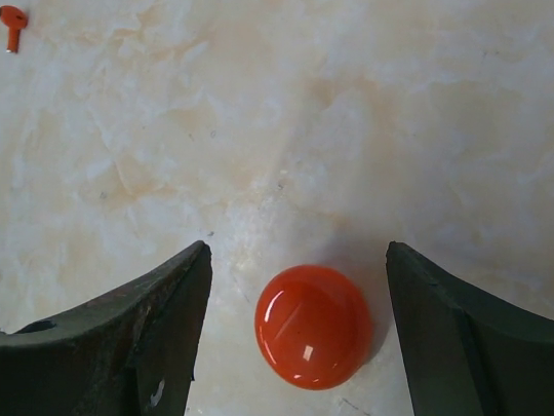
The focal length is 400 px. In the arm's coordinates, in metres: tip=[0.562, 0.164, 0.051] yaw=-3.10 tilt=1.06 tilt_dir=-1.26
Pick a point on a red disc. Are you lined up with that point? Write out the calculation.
Red disc: at (314, 325)
Going straight down, the gripper lands at: (330, 249)
Error right in the picture ≈ 0.002 m
Error up in the picture ≈ -0.028 m
Picture right, in the arm's axes = (cos(yaw), sin(yaw)) = (cos(-3.10), sin(-3.10)) = (-0.999, -0.042)
Picture up, in the arm's axes = (-sin(yaw), cos(yaw)) = (0.042, -0.999)
Move = error right * picture right + error up * picture up = 0.002 * (-0.999, -0.042) + (-0.028) * (0.042, -0.999) = (-0.003, 0.028) m
New position = tip + move = (0.562, 0.164) + (-0.003, 0.028) = (0.559, 0.192) m
Length of the move = sqrt((-0.003)^2 + 0.028^2) = 0.028 m
Lined up (within 0.02 m)? 0.028 >= 0.02, so no
